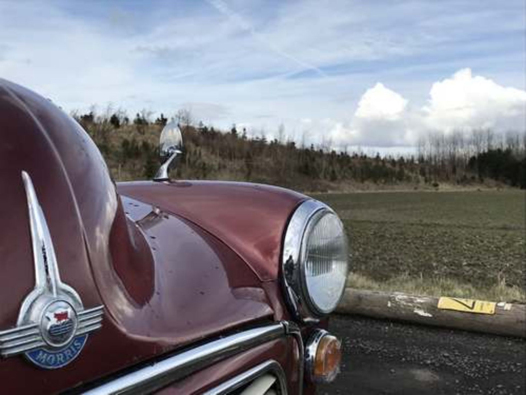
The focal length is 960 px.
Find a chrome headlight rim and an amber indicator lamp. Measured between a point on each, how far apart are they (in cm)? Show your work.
Chrome headlight rim: at (298, 260), depth ≈ 175.8 cm
Amber indicator lamp: at (323, 356), depth ≈ 181.1 cm
Offset across the image ≈ 19.2 cm
Depth offset = 181.1 − 175.8 = 5.3 cm
Distance = √(offset across the image² + depth offset²) = √(19.2² + 5.3²) = 19.9 cm
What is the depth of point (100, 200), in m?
1.486
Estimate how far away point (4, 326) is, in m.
1.273
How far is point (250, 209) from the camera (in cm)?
189.9
